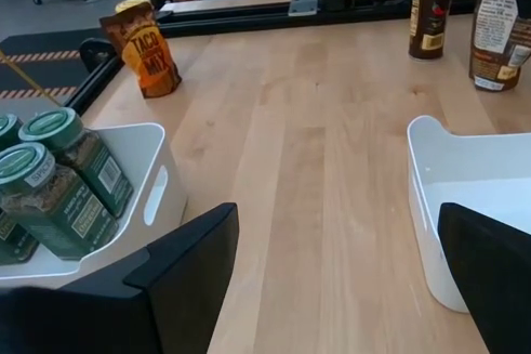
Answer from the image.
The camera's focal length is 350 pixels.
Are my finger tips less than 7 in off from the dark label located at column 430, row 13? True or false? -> false
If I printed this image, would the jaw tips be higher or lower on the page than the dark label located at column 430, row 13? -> lower
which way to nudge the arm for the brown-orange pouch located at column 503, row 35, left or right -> right
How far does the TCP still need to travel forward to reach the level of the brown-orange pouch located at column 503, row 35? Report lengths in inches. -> 12.3 in
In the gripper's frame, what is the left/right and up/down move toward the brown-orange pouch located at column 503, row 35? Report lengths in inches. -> 8.2 in to the right, 2.2 in up
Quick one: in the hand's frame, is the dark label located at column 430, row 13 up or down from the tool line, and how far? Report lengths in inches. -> 3.3 in up
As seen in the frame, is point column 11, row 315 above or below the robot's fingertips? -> below
